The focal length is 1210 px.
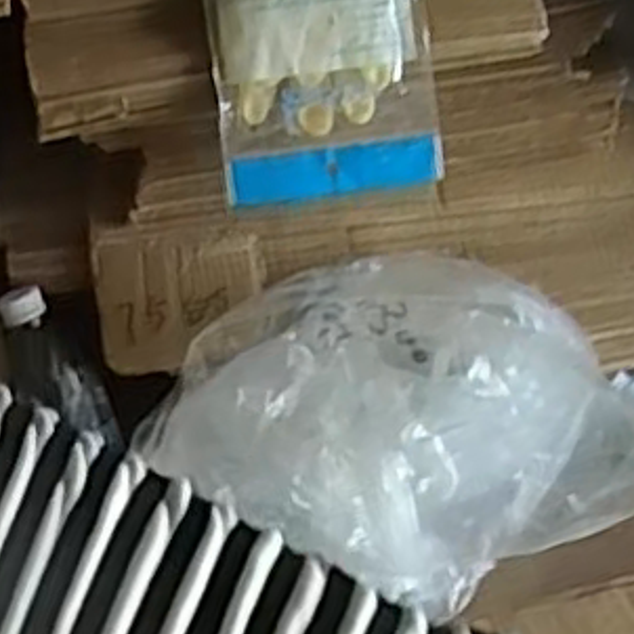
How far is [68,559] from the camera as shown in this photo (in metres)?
0.263

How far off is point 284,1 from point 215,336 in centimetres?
22.3

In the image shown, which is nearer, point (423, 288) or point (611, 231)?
point (423, 288)

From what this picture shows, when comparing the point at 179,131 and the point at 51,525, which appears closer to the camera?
the point at 51,525

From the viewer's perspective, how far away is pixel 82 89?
0.764m

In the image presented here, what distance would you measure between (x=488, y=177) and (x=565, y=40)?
112 millimetres

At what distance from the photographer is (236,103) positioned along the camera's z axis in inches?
30.05

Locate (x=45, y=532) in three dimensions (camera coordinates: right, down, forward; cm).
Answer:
(-5.9, 4.6, 26.4)

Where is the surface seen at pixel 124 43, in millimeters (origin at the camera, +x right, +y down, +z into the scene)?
(-125, -178, 768)

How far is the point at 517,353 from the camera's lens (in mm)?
774

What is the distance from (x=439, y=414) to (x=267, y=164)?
197mm

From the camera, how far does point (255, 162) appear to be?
31.04 inches

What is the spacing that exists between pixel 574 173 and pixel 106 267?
0.338m

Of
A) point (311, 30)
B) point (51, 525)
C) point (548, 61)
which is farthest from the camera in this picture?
point (548, 61)

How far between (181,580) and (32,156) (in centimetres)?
62.4

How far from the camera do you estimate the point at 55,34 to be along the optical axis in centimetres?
76.4

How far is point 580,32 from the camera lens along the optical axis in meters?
0.846

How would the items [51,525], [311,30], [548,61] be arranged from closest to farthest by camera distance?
[51,525], [311,30], [548,61]

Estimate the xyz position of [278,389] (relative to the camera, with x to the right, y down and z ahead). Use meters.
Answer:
(-0.024, 0.043, 0.742)

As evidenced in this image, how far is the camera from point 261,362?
749 mm

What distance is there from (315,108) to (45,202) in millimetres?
221

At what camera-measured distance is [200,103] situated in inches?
31.49
